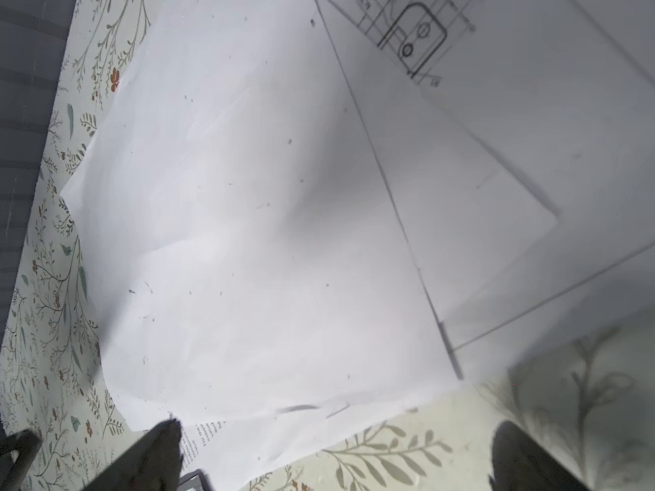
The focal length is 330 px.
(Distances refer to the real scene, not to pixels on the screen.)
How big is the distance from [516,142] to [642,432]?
0.254 ft

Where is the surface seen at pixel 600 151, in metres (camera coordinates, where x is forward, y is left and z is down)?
(0.081, -0.068, -0.022)

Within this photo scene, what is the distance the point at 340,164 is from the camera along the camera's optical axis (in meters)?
0.129

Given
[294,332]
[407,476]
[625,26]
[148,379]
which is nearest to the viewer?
[625,26]

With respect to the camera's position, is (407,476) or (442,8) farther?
(407,476)

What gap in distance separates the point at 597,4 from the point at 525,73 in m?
0.019

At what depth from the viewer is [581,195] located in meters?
0.084

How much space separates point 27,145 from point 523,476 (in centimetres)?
51.5

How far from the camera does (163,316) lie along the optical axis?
0.227 metres

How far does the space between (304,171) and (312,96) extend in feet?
0.091

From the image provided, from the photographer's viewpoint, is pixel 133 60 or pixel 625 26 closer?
pixel 625 26

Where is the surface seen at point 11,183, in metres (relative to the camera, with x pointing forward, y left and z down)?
(0.411, 0.378, -0.069)

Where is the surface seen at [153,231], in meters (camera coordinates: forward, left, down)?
(0.223, 0.114, -0.008)

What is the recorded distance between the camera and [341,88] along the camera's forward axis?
0.410 ft

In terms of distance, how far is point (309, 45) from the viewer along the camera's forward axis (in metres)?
0.132

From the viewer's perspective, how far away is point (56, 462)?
1.491ft

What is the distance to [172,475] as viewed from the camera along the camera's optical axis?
0.088 metres

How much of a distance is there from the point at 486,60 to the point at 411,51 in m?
0.024

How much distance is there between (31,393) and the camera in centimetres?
49.5

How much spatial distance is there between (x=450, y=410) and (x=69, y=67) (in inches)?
14.13

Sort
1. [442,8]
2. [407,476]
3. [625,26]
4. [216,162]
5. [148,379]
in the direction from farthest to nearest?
[148,379]
[216,162]
[407,476]
[442,8]
[625,26]

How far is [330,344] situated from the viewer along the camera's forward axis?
0.141m

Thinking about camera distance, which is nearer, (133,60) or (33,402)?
(133,60)
